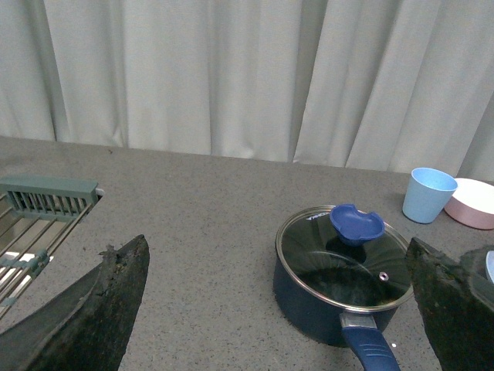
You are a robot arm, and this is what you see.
[request] how far ahead of the gripper tips is the pot at (312, 305) along its axis
No need to be exact.
[reply] 15 centimetres
[request] The pot at (312, 305) sideways from the fingers: how far? No need to be exact.
[reply] 6 centimetres to the right
